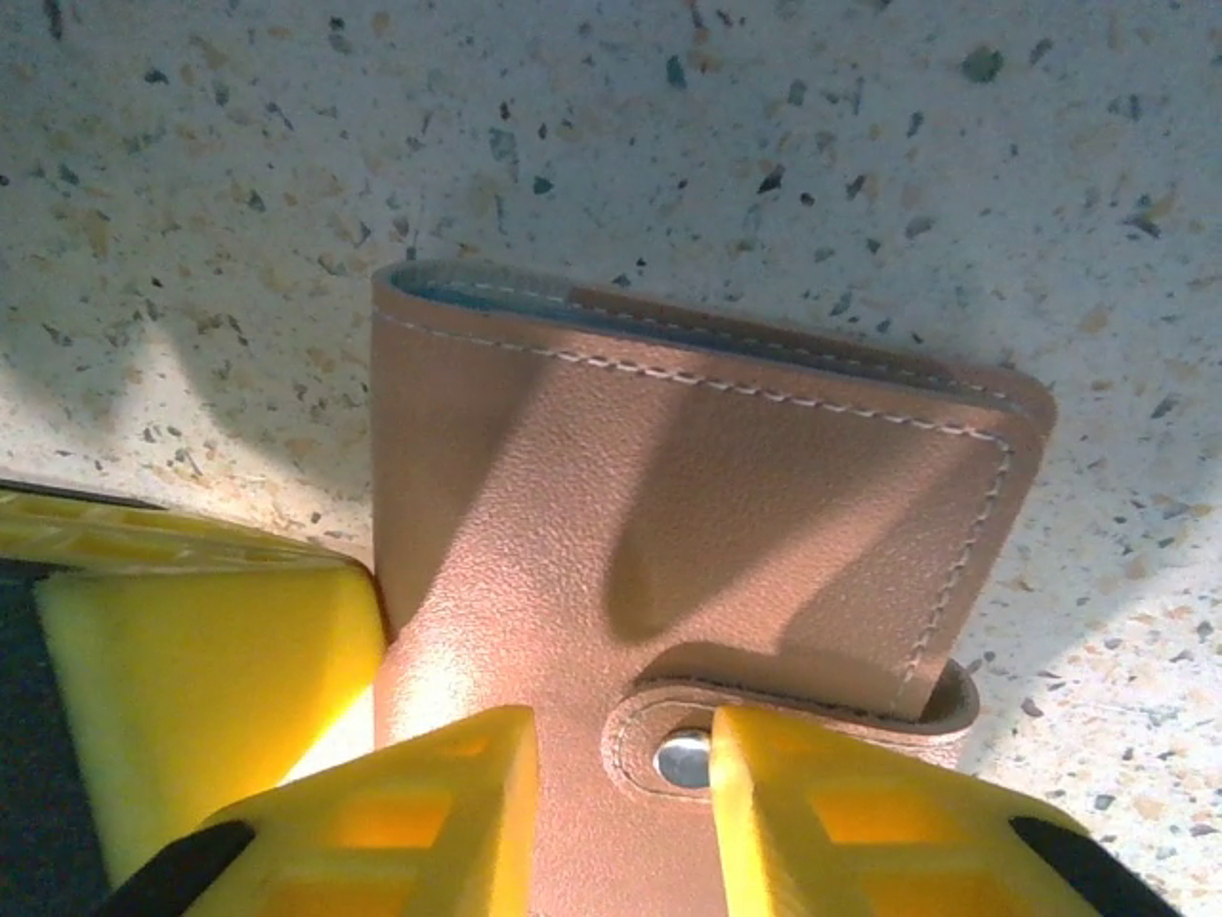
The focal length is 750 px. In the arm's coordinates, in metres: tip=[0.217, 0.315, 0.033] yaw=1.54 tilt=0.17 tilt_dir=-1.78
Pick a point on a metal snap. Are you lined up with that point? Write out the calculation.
Metal snap: at (682, 759)
Spot straight below the gripper: (629, 721)
Offset right in the picture ≈ 0.006 m
Offset up in the picture ≈ -0.004 m
Picture right, in the arm's axes = (cos(yaw), sin(yaw)) = (cos(1.54), sin(1.54)) = (0.031, 1.000)
Picture up, in the arm's axes = (-sin(yaw), cos(yaw)) = (-1.000, 0.031)
Move = offset right · picture right + offset up · picture up = 0.006 · (0.031, 1.000) + (-0.004) · (-1.000, 0.031) = (0.004, 0.006) m
Target = tip + move = (0.217, 0.315) + (0.004, 0.006) = (0.221, 0.321) m
Length of the move = √(0.004² + 0.006²) = 0.007 m
Lined up (within 0.02 m)? 0.007 < 0.02, so yes
